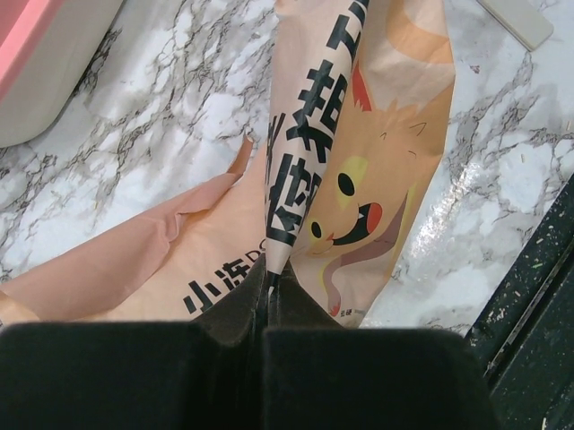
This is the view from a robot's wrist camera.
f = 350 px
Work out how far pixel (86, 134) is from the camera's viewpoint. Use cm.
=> 29.3 centimeters
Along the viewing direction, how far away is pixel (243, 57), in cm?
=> 29.4 centimeters
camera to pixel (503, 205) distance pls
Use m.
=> 0.272 meters
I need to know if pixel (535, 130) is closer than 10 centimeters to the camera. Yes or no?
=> no
